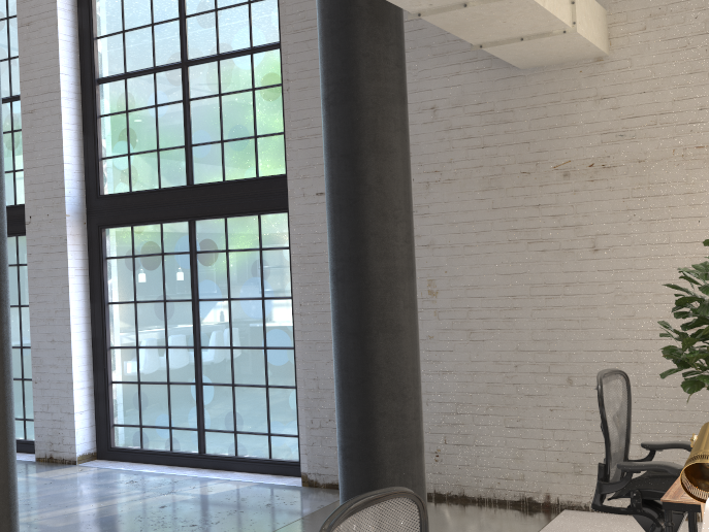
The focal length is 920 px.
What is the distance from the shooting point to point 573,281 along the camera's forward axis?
6.17m

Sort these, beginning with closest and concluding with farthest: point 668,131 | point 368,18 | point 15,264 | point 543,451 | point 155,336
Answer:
point 368,18
point 668,131
point 543,451
point 155,336
point 15,264

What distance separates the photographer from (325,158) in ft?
18.1

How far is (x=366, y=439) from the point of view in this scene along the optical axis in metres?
5.33

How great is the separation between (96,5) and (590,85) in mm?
4945

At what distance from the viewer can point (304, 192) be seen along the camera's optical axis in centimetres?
718

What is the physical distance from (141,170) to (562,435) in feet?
14.8

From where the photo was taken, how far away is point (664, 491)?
172 inches

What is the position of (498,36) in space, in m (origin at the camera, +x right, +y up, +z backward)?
(0.84, 1.34, -5.36)

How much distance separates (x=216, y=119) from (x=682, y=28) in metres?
3.94

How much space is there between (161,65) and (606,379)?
17.2 ft

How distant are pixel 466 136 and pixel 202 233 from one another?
2.72 metres

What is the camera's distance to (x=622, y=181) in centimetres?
601

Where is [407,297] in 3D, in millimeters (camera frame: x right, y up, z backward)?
(309, -185, -5410)

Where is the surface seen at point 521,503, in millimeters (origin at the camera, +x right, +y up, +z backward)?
(1152, -1641, -6376)

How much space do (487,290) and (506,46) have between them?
1.73 meters

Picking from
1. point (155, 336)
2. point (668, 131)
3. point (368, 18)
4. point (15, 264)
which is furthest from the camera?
point (15, 264)

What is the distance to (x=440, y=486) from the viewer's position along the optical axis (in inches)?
263

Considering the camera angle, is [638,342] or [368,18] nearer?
[368,18]

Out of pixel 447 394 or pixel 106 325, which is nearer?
pixel 447 394

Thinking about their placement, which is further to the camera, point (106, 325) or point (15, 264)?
point (15, 264)

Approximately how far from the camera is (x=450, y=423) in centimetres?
662

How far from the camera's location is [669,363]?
589cm
